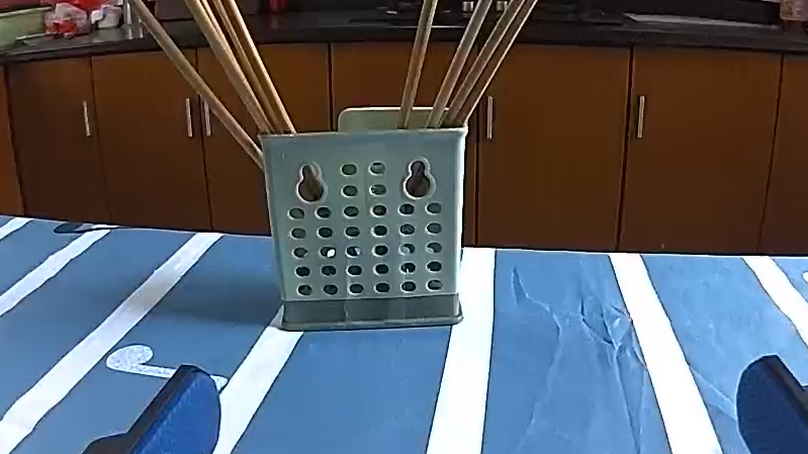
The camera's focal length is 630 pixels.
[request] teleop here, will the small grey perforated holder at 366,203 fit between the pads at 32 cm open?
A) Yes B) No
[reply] A) Yes
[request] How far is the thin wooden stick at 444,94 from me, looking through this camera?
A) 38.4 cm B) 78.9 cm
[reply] A) 38.4 cm
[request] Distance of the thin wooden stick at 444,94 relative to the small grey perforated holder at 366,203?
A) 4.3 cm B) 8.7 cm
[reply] B) 8.7 cm
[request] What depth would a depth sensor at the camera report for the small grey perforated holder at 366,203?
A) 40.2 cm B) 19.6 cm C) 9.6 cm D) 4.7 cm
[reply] A) 40.2 cm
